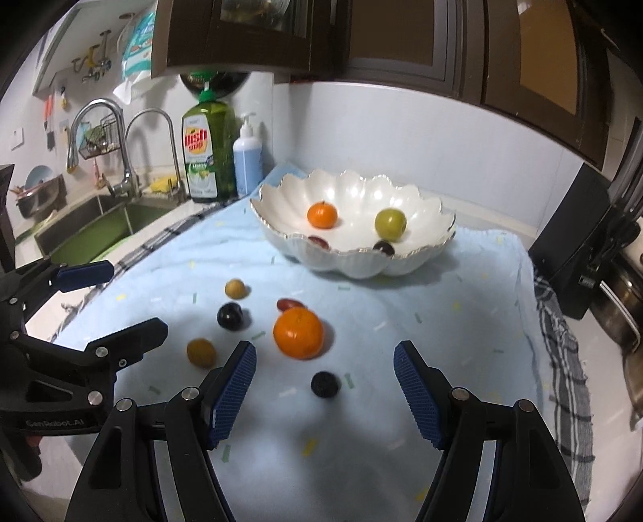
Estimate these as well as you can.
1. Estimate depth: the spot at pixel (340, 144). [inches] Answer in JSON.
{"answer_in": 16.9}
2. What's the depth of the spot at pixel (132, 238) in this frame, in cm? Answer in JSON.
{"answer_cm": 36.5}
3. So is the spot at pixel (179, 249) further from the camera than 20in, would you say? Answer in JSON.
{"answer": false}
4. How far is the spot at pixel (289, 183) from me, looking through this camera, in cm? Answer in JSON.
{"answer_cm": 39.8}
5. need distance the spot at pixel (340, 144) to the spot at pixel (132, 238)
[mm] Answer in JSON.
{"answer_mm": 441}
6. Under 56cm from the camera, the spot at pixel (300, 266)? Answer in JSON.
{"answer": true}
